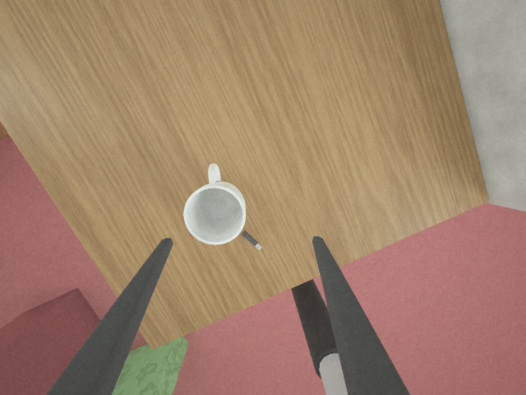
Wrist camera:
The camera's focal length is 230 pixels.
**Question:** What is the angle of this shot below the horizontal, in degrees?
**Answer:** About 79°.

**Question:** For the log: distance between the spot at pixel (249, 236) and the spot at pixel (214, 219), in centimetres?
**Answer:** About 8 cm.

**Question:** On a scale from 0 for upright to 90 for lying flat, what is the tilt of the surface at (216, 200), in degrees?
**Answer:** About 90°.

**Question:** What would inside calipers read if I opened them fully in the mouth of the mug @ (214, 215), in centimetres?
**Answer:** About 9 cm.

